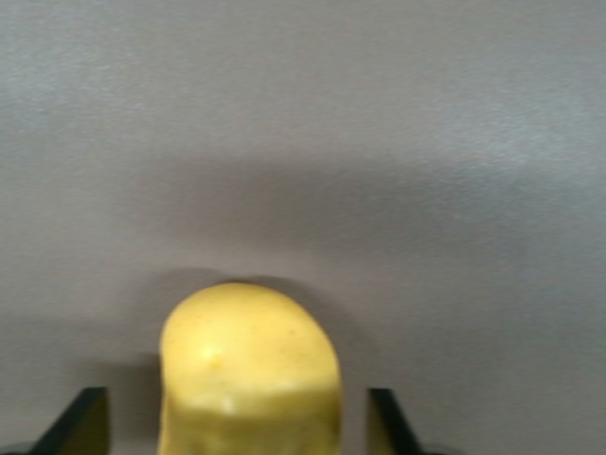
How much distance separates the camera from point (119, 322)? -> I'd say 169 millimetres.
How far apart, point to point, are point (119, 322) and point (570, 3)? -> Close to 183 millimetres.
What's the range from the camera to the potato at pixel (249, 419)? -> I'd say 126 millimetres.
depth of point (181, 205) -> That's 164 millimetres.
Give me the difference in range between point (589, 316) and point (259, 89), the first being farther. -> 27 millimetres more distance.
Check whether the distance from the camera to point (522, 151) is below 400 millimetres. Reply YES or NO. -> YES
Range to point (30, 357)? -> It's 167 millimetres away.
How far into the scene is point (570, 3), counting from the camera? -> It's 168 millimetres away.
